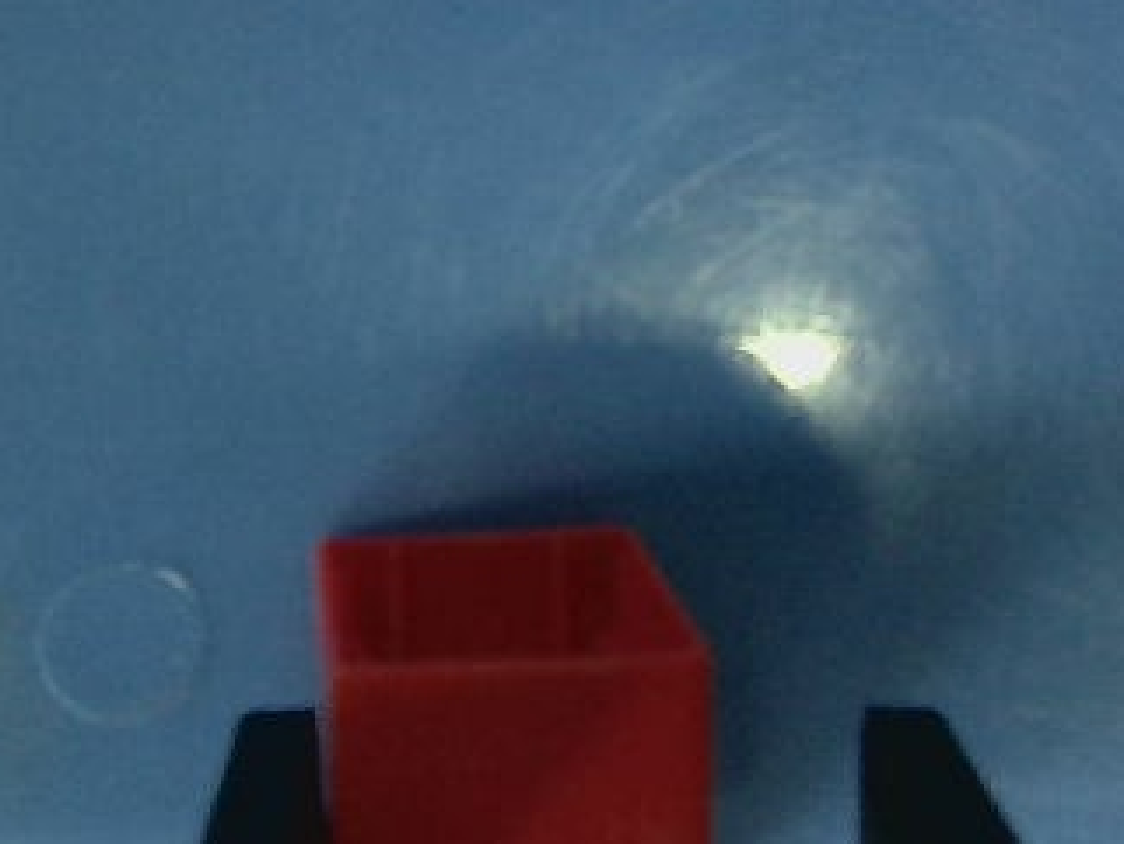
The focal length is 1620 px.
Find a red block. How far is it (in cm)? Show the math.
Position in the image: (516, 677)
Endpoints: (329, 791), (707, 780)
Apparent size = sqrt((707 - 329)^2 + (791 - 780)^2) = 378 px
True size: about 3.1 cm
Depth = focal length * true size / apparent size = 1620 * 3.1 / 378 = 13.3 cm
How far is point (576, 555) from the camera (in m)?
0.156
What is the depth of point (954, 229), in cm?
16.5
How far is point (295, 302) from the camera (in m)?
0.157
